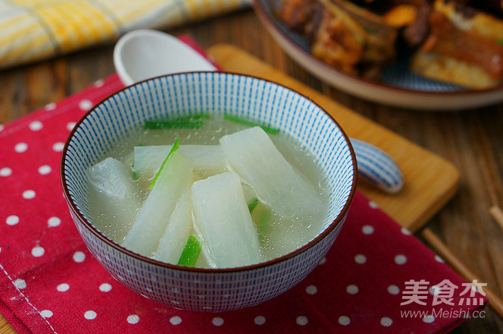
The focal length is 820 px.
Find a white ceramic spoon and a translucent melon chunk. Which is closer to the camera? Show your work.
White ceramic spoon: pixel (184, 58), depth ≈ 44.7 cm
Translucent melon chunk: pixel (159, 206), depth ≈ 31.4 cm
Compare the depths: 31.4 < 44.7
Answer: translucent melon chunk
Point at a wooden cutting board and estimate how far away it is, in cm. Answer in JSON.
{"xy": [407, 155], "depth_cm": 42.2}
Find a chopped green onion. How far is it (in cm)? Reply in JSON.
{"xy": [178, 122], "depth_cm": 36.2}
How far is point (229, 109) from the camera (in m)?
0.367
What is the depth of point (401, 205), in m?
0.394
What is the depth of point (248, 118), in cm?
36.7
